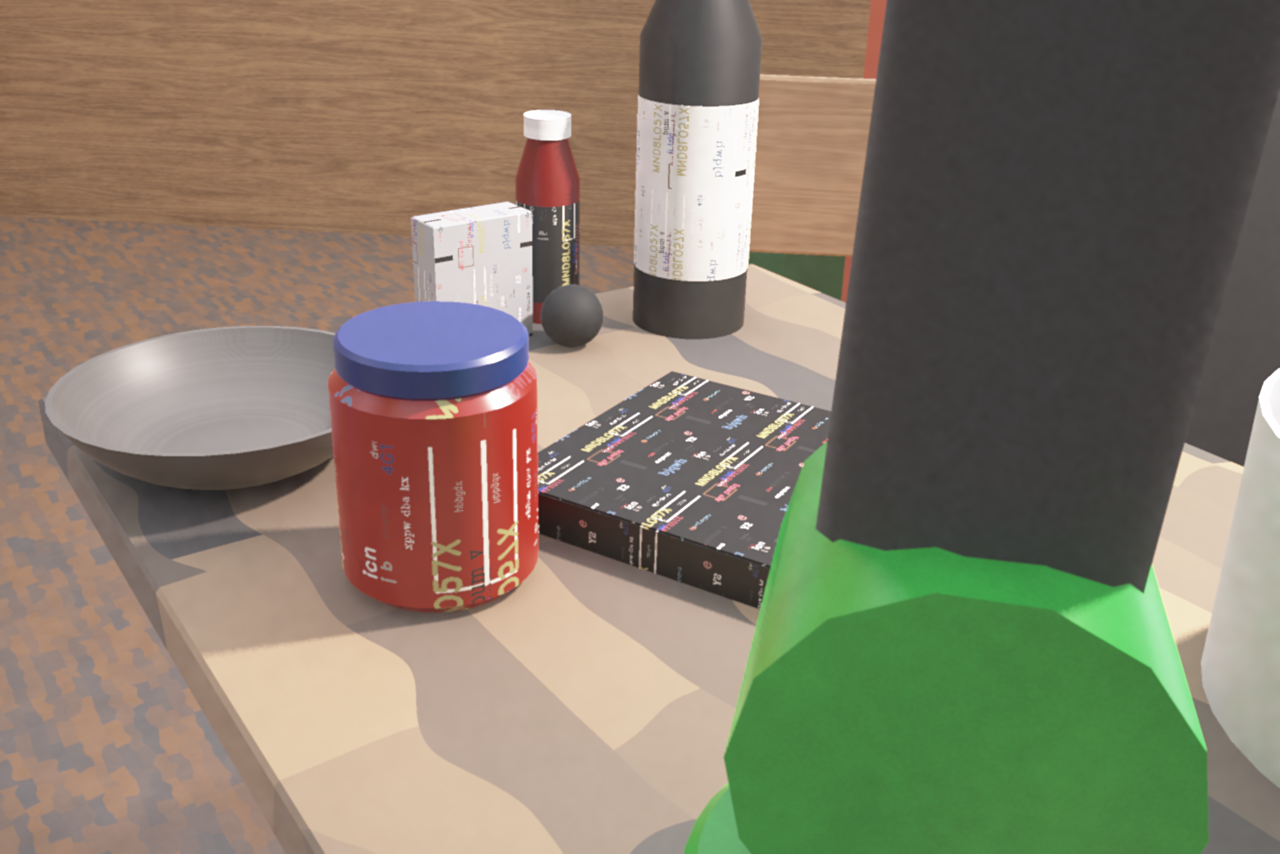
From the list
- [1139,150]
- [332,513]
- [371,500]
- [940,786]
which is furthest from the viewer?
[332,513]

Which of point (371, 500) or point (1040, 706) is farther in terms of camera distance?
point (371, 500)

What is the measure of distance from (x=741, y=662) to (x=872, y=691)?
238 millimetres

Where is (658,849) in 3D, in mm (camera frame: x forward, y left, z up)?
(401, -6, -135)

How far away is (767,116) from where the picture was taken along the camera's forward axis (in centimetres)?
197.8

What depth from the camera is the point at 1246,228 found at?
98.2 centimetres

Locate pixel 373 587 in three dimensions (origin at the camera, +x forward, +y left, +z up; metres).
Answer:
(0.517, 0.110, -0.066)

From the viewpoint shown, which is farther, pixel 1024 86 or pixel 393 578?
pixel 393 578

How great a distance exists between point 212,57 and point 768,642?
4075mm

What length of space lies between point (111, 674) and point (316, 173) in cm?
245.6

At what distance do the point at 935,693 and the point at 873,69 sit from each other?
2.80m

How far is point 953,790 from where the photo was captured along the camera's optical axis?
265mm

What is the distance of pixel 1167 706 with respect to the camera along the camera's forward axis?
0.809ft

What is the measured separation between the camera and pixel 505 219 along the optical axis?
775 millimetres

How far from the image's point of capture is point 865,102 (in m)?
1.96

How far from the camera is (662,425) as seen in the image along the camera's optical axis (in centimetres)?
64.5

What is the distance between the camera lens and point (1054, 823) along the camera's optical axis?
26.3 centimetres
